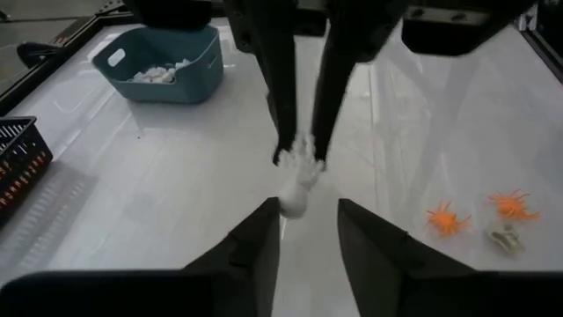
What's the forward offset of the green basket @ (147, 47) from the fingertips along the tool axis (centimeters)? 34.5 centimeters in the pointing direction.
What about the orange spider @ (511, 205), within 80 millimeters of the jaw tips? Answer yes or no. no
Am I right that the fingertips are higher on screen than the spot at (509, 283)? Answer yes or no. Yes.
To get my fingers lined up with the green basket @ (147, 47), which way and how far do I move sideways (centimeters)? 21.0 centimeters left.
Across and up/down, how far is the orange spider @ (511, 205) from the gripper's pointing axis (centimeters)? Move the gripper 17.0 centimeters right and 5.4 centimeters down.
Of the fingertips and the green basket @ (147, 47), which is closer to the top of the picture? The green basket @ (147, 47) is closer to the top edge than the fingertips.
